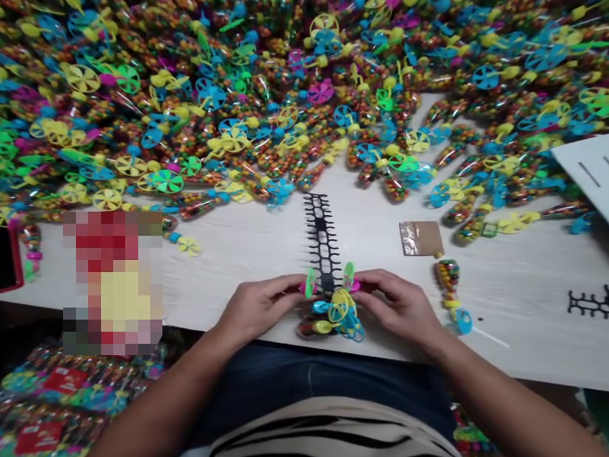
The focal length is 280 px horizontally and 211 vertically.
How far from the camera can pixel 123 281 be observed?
486 mm

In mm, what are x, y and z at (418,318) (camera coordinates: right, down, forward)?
(118, 124, 279)

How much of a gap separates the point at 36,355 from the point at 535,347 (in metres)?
1.010

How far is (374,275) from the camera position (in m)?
0.302

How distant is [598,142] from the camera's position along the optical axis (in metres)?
0.435

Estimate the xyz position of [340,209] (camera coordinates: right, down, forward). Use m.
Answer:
(0.052, -0.033, 0.420)

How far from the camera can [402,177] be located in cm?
45.0

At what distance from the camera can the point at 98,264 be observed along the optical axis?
0.474m

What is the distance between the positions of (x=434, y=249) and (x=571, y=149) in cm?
26.5

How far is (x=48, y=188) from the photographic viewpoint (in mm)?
439

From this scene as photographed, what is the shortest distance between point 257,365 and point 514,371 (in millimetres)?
340

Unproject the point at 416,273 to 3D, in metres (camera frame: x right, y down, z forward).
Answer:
(0.154, 0.085, 0.384)

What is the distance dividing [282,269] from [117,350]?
10.87 inches

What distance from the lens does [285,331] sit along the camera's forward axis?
35.3cm

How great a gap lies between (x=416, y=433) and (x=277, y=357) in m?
0.205

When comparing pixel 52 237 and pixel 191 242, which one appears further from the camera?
pixel 52 237

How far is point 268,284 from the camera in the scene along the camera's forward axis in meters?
0.280

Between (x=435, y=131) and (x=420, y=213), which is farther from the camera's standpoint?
(x=435, y=131)

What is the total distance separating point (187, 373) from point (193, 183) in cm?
34.9

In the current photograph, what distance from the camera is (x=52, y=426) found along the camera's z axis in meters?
0.478

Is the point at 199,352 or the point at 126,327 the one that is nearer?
the point at 199,352

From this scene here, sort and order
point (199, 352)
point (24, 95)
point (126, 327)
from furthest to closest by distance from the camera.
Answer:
point (24, 95) > point (126, 327) > point (199, 352)

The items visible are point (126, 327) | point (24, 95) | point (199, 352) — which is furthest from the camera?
point (24, 95)
